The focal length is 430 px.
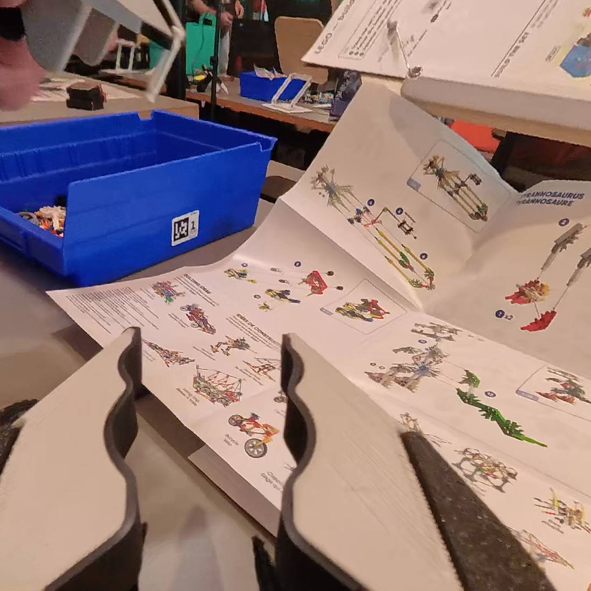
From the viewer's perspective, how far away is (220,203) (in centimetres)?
51.0

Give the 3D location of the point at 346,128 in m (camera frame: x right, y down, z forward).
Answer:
(0.043, -0.158, 0.497)

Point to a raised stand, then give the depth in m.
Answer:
(549, 109), 0.411 m

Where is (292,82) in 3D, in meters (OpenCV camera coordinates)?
(-0.055, -0.969, 2.345)

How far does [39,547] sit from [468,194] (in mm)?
473

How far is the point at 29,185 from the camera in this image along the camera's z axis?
498mm

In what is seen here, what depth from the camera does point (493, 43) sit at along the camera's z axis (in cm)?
47.1

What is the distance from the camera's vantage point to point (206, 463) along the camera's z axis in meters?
0.244

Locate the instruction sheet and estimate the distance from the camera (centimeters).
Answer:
[397,368], 35.1 centimeters

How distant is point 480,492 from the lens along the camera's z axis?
0.779 feet

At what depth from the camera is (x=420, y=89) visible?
0.465 meters

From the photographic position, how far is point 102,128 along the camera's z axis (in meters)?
0.568

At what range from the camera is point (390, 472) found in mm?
82

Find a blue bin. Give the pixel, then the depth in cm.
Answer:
(123, 200), 38.6 cm
